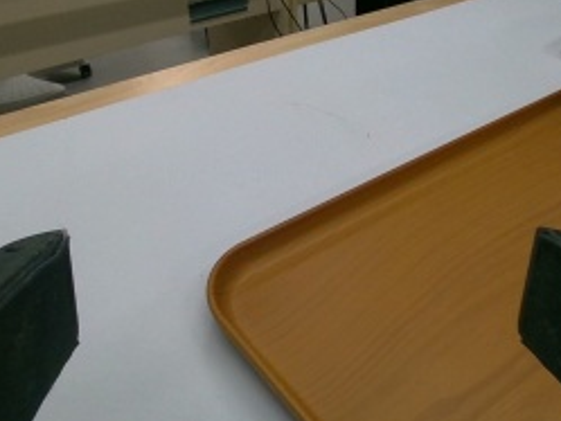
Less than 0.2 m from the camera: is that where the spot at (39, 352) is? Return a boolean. True
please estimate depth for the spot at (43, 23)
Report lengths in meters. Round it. 1.22 m
